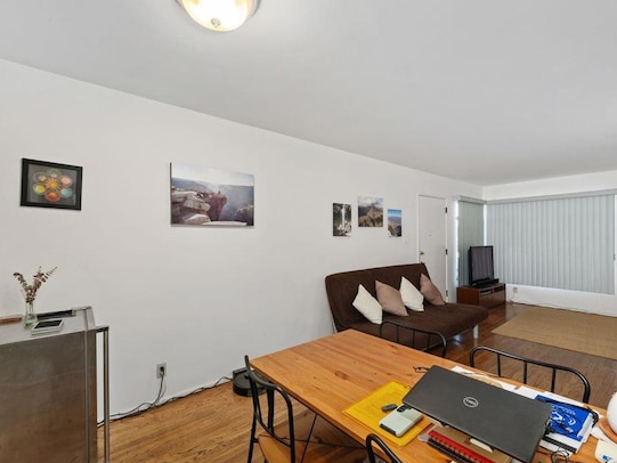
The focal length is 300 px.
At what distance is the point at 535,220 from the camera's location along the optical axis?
5735 millimetres

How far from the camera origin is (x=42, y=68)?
73.8 inches

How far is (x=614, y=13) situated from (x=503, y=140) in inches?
80.8

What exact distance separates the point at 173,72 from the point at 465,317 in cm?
382

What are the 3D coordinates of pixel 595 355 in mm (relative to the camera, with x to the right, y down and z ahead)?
(3229, 1393, 3416)

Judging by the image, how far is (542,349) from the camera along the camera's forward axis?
11.9 feet

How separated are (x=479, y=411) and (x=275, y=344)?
235 cm

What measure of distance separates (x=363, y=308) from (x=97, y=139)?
2.82 meters

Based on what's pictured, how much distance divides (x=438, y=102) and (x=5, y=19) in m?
2.69

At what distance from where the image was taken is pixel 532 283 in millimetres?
5793

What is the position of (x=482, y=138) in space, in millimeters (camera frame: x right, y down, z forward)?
(1893, -1009, 3289)

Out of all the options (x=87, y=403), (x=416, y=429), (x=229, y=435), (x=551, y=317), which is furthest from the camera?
(x=551, y=317)

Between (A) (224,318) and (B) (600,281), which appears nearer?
(A) (224,318)

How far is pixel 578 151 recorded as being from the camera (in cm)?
380

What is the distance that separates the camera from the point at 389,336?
2870mm

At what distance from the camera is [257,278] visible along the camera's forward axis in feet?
9.37

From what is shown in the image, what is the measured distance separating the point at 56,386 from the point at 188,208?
4.72 feet

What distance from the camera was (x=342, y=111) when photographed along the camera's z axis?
2.53 metres

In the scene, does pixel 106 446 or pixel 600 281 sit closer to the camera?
pixel 106 446

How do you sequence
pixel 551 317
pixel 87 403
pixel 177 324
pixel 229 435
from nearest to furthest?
1. pixel 87 403
2. pixel 229 435
3. pixel 177 324
4. pixel 551 317

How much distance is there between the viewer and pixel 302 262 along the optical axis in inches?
127

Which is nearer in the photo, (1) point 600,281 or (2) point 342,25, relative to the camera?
(2) point 342,25

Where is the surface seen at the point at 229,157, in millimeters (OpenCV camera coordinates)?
(-717, -668, 2707)
